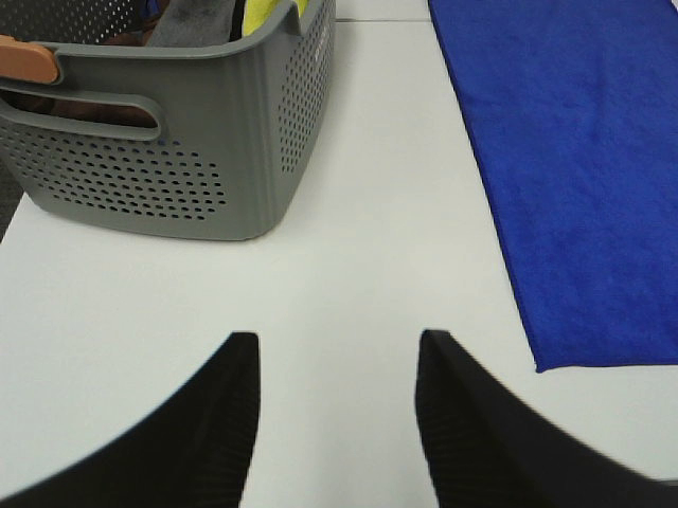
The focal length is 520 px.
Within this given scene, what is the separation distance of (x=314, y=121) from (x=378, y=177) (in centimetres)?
8.4

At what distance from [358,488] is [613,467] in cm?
29.3

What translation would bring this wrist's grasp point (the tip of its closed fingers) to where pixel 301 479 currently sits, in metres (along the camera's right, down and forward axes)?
(-0.023, 0.126, 0.213)

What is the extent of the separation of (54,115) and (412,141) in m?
0.324

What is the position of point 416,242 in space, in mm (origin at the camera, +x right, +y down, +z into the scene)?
(69, 10, 455)

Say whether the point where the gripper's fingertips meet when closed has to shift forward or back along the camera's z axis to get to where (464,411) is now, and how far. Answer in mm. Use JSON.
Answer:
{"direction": "back", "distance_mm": 34}

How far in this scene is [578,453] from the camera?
0.072 m

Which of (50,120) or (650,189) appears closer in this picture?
(50,120)

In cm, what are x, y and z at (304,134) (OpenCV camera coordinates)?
(-3.0, -8.8, 48.0)

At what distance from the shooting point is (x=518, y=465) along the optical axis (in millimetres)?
69

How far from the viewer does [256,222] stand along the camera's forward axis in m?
0.433

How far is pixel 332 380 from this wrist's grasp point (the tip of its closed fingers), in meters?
0.265

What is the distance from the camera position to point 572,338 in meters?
0.397

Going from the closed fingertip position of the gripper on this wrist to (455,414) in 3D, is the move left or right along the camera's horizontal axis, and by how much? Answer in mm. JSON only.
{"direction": "right", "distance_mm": 21}

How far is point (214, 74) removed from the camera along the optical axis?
1.028ft

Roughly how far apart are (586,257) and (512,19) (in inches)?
14.93

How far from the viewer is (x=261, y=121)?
0.358 meters

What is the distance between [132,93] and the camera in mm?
328

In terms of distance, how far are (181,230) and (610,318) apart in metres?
0.351

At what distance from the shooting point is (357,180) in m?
0.503

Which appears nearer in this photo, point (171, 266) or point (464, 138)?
point (171, 266)

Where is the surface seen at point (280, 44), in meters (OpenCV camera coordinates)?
(-0.038, -0.125, 0.352)

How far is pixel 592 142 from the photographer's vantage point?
0.531 m

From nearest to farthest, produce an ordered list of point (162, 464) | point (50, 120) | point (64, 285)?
point (162, 464), point (50, 120), point (64, 285)

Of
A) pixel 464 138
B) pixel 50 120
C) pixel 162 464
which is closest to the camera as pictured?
pixel 162 464

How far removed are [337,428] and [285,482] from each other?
4.7 cm

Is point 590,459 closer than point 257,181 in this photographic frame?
Yes
